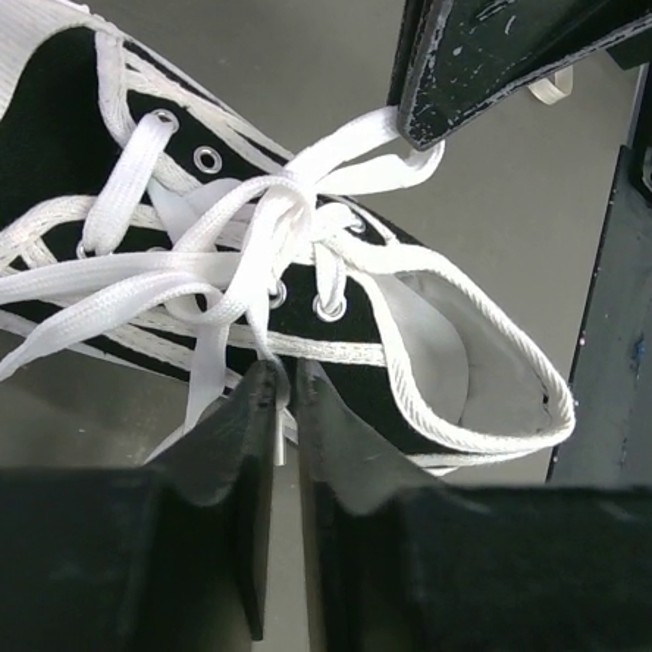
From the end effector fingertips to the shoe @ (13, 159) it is 8.7 centimetres.
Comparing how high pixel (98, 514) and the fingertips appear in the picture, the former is lower.
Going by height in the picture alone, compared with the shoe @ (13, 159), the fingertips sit lower.
